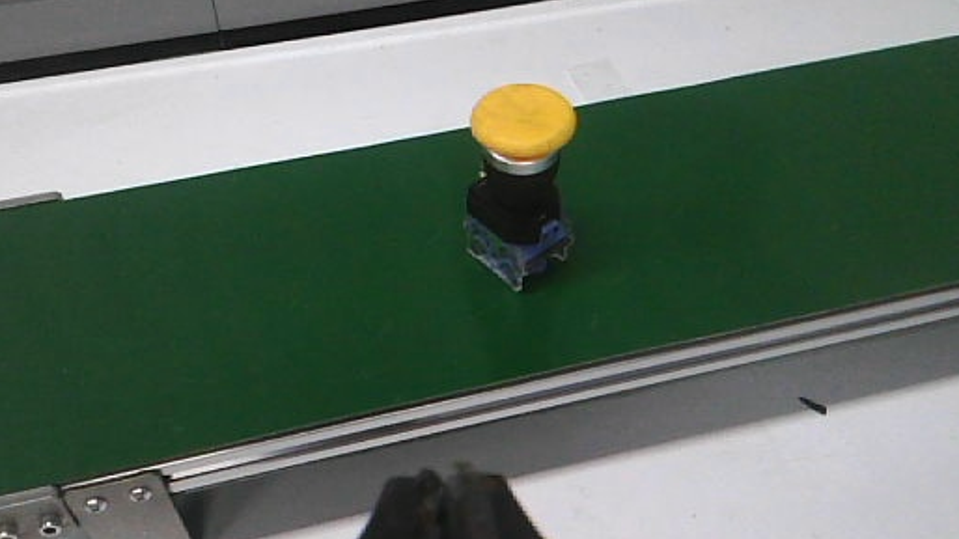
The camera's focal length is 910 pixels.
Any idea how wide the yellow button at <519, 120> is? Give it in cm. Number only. 3.7
